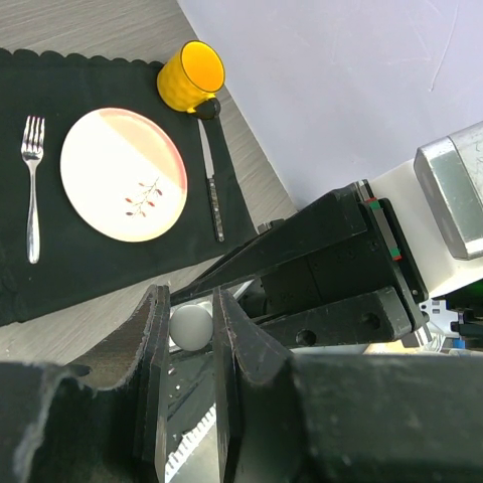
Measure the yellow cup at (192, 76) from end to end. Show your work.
Physical span ≈ 11.3 cm
Endpoints: (166, 103), (216, 53)
Span in pixels = √((216 − 166)² + (103 − 53)²) = 71 px
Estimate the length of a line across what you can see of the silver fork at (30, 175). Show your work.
Physical span ≈ 19.7 cm
Endpoints: (28, 260), (33, 117)
Span in pixels = √((33 − 28)² + (260 − 117)²) = 143 px
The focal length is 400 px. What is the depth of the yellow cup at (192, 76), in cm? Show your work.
Depth = focal length × physical span ÷ span in pixels = 400 × 11.3 ÷ 71 = 63.7 cm
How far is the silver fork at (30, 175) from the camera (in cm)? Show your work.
Depth = focal length × physical span ÷ span in pixels = 400 × 19.7 ÷ 143 = 55.1 cm
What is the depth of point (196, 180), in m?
0.69
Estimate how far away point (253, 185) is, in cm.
78.2
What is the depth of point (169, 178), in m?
0.65
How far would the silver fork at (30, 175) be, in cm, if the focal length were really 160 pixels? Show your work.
Depth = focal length × physical span ÷ span in pixels = 160 × 19.7 ÷ 143 = 22.0 cm
